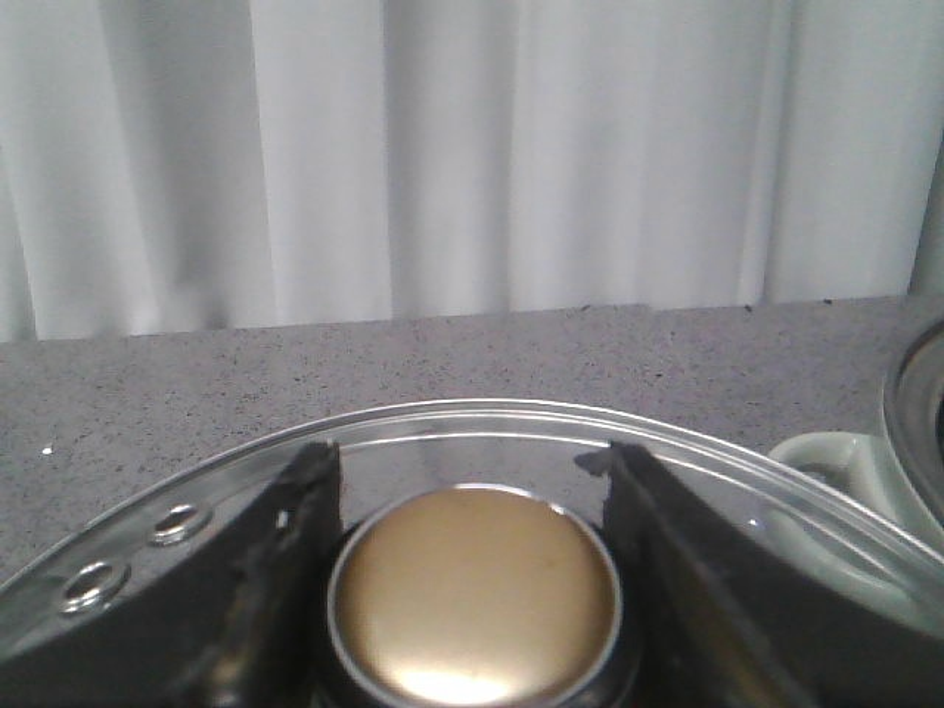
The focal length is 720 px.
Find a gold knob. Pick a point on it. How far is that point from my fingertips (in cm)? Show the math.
Where the fingertips would meet: at (470, 531), depth ≈ 11.6 cm
Gold knob: at (474, 596), depth ≈ 9.8 cm
Ahead = object depth − fingertip depth = 9.8 − 11.6 = -1.8 cm
Right of the fingertips ≈ 0.1 cm
Down from the fingertips ≈ 0.4 cm
Total distance = √(ahead² + right² + down²) = √((-1.8)² + 0.1² + 0.4²) = 1.8 cm
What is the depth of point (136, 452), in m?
0.446
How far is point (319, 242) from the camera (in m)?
0.551
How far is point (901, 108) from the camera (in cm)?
51.1
